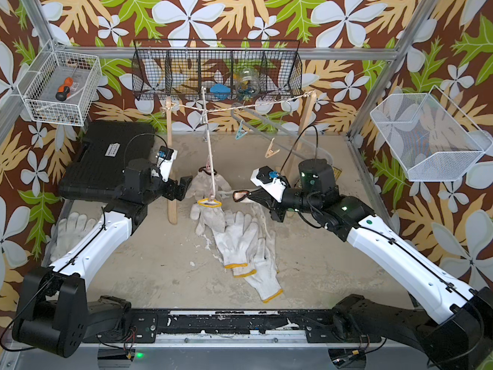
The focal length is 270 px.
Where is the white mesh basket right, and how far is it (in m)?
(431, 138), 0.827 m
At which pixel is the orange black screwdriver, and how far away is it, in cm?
(64, 91), 81.1 cm
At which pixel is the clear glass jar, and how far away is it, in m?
(248, 86), 1.002 m
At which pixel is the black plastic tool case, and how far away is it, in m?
(98, 166), 1.034 m
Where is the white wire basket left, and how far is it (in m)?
(61, 86), 0.816 m
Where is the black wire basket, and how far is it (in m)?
(188, 69), 1.009 m
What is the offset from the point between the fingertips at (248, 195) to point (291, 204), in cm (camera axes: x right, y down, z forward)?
8.8, 0.7, -9.6
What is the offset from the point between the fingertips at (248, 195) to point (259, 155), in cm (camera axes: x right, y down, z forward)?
4.6, -10.9, 8.6
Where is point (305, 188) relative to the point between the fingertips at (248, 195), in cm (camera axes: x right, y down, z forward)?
10.8, -3.3, -13.4
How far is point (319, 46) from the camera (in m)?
0.95
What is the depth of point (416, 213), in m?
0.89
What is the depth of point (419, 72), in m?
0.88
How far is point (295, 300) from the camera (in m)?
0.81
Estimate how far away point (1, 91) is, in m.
0.73
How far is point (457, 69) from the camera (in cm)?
74.3
